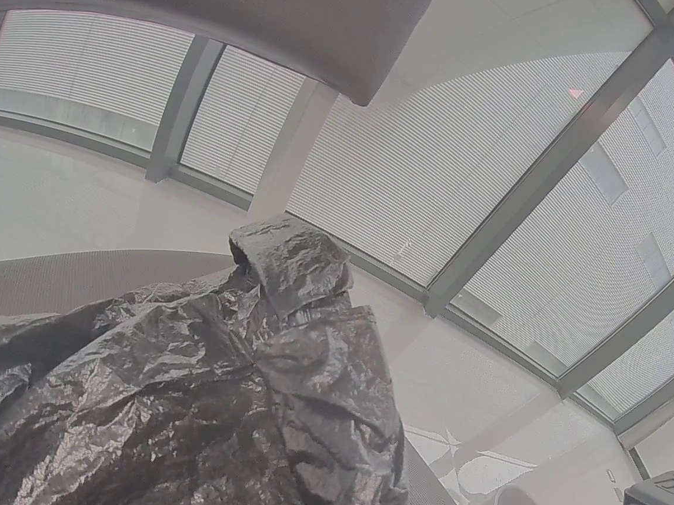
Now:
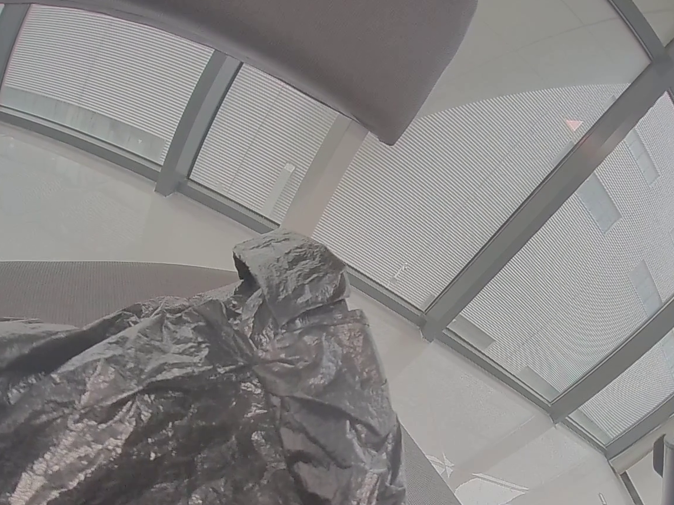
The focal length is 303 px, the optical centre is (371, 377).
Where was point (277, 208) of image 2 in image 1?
[270, 189]
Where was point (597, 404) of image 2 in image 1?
[605, 379]
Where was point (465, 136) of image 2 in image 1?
[463, 107]
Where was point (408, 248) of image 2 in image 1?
[408, 224]
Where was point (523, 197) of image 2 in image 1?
[525, 168]
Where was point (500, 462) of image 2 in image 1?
[507, 439]
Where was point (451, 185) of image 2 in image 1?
[451, 157]
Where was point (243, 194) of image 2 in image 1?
[238, 176]
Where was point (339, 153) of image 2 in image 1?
[333, 129]
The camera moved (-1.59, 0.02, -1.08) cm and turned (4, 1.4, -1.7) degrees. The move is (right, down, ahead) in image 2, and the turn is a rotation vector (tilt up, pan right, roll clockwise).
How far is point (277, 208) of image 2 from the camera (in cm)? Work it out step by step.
In image 1: (270, 189)
Lens distortion: too large to triangulate
Estimated depth ~ 123.0 cm
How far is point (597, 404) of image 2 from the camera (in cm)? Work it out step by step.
In image 1: (605, 379)
Lens distortion: too large to triangulate
Estimated depth ~ 221.1 cm
